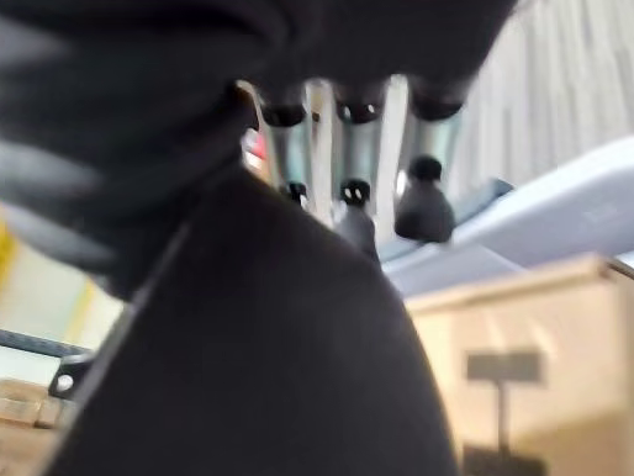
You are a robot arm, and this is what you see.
Prompt: Work out how far the spot at [300, 101] is from the camera's viewpoint.
Response: The camera is 10.9 cm from the spot at [300, 101].

Prompt: Work out how far the spot at [297, 344] is from the camera's viewpoint.
Response: The camera is 6.2 cm from the spot at [297, 344].

Prompt: Work out how far the spot at [269, 276] is from the camera's viewpoint.
Response: The camera is 6.4 cm from the spot at [269, 276].

